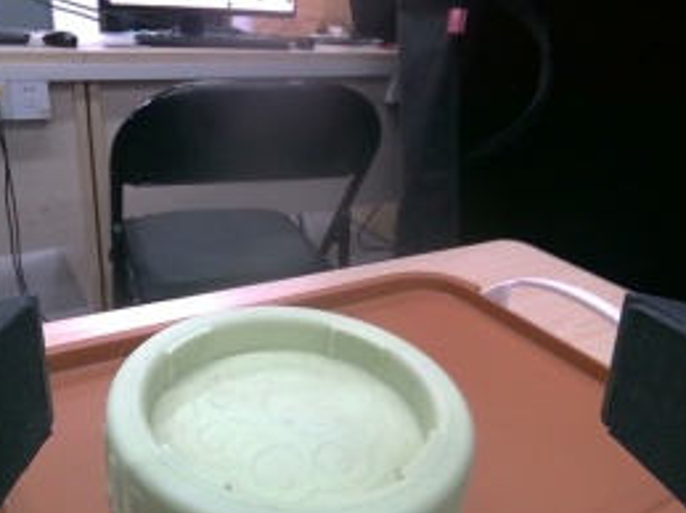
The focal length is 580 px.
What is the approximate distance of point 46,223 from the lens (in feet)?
4.463

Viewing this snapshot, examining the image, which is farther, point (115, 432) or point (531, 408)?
point (531, 408)

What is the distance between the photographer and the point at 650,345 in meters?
0.087

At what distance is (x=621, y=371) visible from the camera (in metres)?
0.093

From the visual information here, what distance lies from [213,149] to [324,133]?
0.590 feet

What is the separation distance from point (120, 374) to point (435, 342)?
0.195 metres

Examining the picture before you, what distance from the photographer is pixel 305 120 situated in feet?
2.917

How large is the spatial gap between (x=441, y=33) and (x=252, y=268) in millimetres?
772

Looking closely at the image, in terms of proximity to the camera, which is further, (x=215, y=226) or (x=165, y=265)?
(x=215, y=226)

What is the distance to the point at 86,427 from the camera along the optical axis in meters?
0.204

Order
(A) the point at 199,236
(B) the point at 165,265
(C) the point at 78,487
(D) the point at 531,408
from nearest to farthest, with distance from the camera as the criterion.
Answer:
(C) the point at 78,487 < (D) the point at 531,408 < (B) the point at 165,265 < (A) the point at 199,236

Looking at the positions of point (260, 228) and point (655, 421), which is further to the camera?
point (260, 228)

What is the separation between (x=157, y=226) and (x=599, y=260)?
0.997 metres

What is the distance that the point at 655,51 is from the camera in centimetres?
126.3

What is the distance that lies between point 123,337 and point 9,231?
1.286m

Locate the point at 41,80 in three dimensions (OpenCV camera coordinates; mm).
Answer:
(-674, -396, 1218)

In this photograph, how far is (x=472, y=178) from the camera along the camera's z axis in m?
1.649

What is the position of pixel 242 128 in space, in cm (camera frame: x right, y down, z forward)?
(-15.2, -19.2, 85.3)

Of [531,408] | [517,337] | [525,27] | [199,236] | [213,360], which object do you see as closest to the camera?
[213,360]

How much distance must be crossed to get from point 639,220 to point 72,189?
4.267 ft

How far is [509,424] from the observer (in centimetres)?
24.0

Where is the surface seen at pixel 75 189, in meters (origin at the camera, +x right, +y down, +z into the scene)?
(-0.668, -0.170, 1.367)

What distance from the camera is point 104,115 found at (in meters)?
1.336
